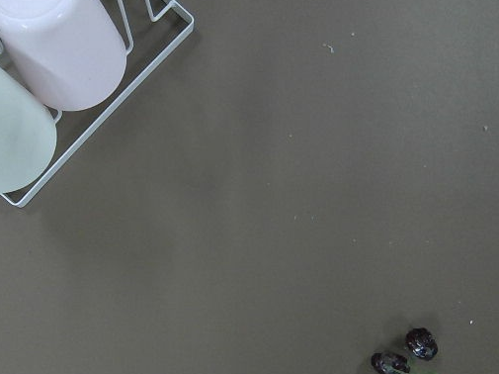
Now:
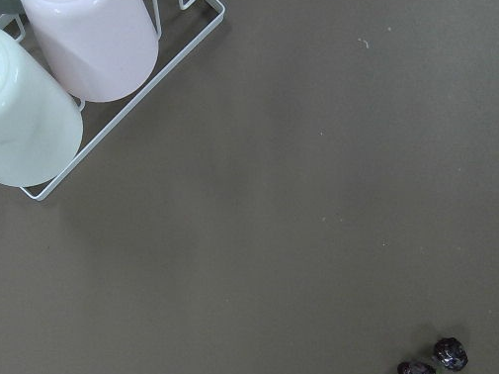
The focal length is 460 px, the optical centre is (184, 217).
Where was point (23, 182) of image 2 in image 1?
[1, 189]
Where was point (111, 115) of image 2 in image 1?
[87, 123]
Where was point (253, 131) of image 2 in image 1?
[225, 134]
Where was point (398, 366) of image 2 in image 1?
[372, 357]
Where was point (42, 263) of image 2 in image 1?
[25, 267]
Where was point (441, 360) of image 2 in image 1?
[412, 350]
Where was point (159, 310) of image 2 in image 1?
[138, 309]
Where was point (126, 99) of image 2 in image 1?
[100, 107]
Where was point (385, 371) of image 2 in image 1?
[360, 362]
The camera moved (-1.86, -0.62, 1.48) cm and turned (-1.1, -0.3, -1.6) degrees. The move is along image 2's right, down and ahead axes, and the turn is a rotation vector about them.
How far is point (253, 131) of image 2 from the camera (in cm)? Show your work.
Same point in image 1: (225, 134)
Lens distortion: small
Without the rotation = (225, 134) rotated by (1.1, 0.3, 1.6) degrees = (230, 126)
Parallax in x = 230 - 253 = -23 px
Pixels from centre = 230 - 184 = 46 px
Depth = (focal length * move right - pixels from centre * move ahead) / parallax = (460 * (-1.86) - 46 * 1.48) / (-23) = (-855.6 - 68.08) / (-23) = -923.68 / (-23) = 40.2 cm
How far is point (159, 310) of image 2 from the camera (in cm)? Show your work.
Same point in image 1: (138, 309)
Lens distortion: small
Without the rotation = (138, 309) rotated by (1.1, 0.3, 1.6) degrees = (138, 299)
Parallax in x = 138 - 159 = -21 px
Pixels from centre = 138 - 184 = -46 px
Depth = (focal length * move right - pixels from centre * move ahead) / parallax = (460 * (-1.86) - (-46) * 1.48) / (-21) = (-855.6 - (-68.08)) / (-21) = -787.52 / (-21) = 37.5 cm
